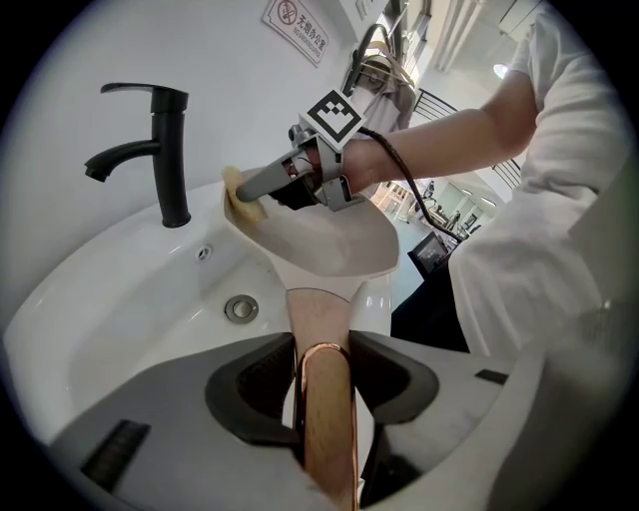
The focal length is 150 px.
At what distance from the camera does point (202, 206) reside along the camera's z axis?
8.43 inches

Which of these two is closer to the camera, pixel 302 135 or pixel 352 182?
pixel 302 135

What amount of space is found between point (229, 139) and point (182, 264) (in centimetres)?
27.7

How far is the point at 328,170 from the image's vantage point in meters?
0.164

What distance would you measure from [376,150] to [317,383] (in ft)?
0.854

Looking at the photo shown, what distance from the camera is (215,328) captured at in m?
0.210

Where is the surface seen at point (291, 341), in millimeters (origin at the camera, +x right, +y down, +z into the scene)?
(-18, 53, 85)

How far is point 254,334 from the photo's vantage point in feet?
0.747

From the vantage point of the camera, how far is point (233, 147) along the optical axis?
26.5cm

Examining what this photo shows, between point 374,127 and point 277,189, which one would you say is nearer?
point 277,189

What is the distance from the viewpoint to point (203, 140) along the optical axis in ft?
0.641

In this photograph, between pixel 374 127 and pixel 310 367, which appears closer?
pixel 310 367

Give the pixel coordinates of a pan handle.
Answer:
(324, 418)

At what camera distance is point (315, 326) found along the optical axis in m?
0.098

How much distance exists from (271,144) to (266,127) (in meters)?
0.056

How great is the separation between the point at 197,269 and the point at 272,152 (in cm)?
38.4

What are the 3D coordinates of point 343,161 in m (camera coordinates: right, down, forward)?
(0.031, -0.126, 0.175)

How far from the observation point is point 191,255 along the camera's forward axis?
0.573 ft
